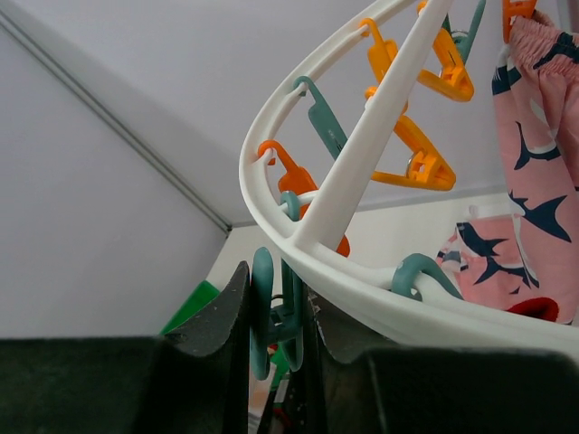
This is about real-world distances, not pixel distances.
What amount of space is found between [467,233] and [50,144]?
903 mm

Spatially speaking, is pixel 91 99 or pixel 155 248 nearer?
pixel 91 99

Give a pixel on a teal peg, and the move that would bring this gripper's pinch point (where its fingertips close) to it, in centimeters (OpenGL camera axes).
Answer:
(263,306), offset (-0.5, -1.0, 2.8)

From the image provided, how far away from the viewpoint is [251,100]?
71.5cm

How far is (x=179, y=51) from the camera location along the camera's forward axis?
2.224 feet

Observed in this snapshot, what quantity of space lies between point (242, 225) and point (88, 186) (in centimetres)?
43.3

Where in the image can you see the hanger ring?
[362, 280]

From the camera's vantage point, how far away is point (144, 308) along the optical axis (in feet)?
3.110

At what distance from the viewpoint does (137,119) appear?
89.3 cm

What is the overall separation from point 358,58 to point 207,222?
2.383ft

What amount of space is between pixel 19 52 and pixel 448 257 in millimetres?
987

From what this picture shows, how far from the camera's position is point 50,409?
30mm

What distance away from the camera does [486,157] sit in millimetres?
627

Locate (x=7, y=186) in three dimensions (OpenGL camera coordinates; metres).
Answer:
(-0.598, 0.071, -0.743)

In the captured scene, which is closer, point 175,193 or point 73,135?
point 73,135

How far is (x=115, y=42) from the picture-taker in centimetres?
71.6

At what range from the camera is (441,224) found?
2.222 feet

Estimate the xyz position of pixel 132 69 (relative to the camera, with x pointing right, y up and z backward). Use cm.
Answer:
(-33.9, 32.6, -75.9)

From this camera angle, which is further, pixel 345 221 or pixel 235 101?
pixel 235 101
